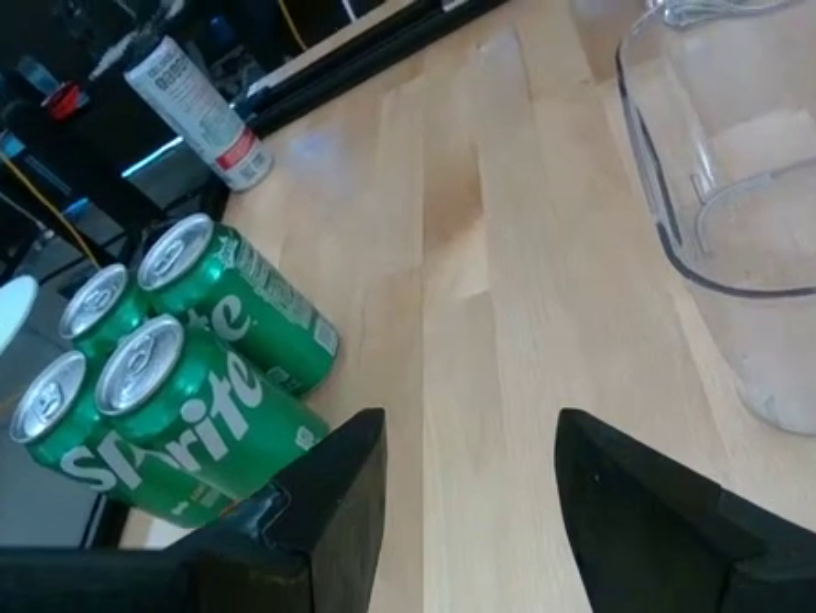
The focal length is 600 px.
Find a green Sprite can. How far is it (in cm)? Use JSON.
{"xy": [59, 428], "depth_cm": 29.7}
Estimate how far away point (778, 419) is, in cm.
23.5
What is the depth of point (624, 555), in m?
0.077
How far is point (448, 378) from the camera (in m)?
0.335
